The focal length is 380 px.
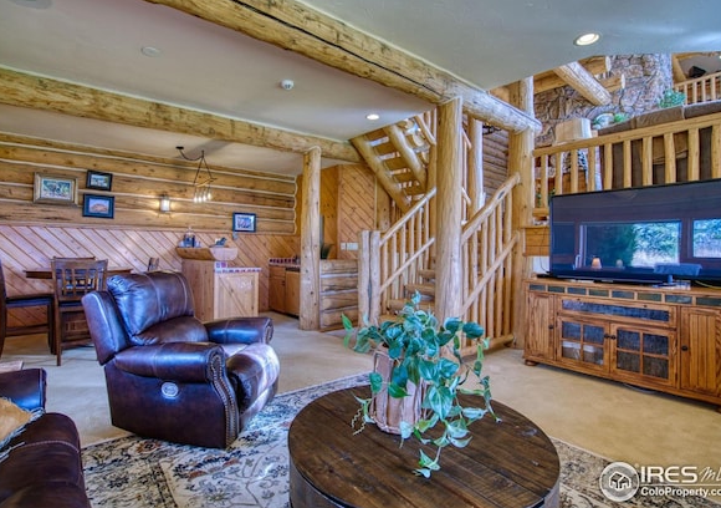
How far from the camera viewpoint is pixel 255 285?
5.07 metres

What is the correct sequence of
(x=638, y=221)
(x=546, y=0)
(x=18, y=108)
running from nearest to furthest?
(x=546, y=0)
(x=638, y=221)
(x=18, y=108)

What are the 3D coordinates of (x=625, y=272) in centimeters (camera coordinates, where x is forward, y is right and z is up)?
(325, 222, -15)

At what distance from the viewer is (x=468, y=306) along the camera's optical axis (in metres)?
3.88

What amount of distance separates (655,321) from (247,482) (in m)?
3.03

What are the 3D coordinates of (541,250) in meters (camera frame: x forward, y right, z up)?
(4.11, 1.92, 0.03)

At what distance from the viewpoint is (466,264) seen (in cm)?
401

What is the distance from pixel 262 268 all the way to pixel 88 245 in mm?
2631

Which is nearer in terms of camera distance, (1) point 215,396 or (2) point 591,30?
(1) point 215,396

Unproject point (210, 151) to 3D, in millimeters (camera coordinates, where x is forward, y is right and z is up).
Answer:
(5616, -2211, 1510)

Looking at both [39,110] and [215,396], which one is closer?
[215,396]

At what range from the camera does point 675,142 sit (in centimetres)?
333

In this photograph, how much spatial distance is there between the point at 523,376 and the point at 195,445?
2626 millimetres

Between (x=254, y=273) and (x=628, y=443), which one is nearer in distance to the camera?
(x=628, y=443)

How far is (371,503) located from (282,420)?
150 cm

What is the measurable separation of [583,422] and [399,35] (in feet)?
9.73

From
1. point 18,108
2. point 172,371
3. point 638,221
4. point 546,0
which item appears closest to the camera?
point 172,371

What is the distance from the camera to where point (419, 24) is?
2.75m

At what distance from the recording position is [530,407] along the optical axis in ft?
8.65

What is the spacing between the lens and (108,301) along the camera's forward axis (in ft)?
7.06

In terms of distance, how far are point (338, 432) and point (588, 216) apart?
10.3 feet

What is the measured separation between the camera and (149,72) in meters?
3.35

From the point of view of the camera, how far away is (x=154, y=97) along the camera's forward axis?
388 centimetres
